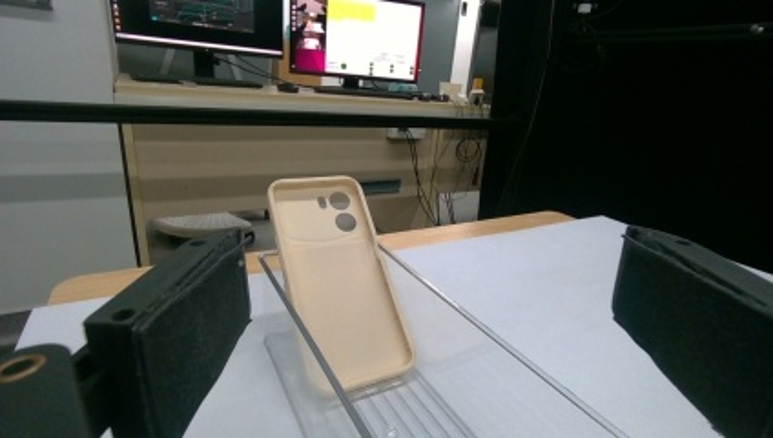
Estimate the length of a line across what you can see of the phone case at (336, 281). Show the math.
Actual size: about 16.8 cm
Edge pixels: (304, 179), (369, 383)
Size in the image = sqrt((369 - 304)^2 + (383 - 179)^2) = 214 px
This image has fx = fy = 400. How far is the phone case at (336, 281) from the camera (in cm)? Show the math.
Distance = focal length * actual size / size in the image = 400 * 16.8 / 214 = 31.4 cm
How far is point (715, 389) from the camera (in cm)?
6.9
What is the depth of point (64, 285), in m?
0.396
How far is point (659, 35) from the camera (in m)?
1.168
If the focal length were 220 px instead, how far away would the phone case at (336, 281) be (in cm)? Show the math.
Distance = focal length * actual size / size in the image = 220 * 16.8 / 214 = 17.3 cm
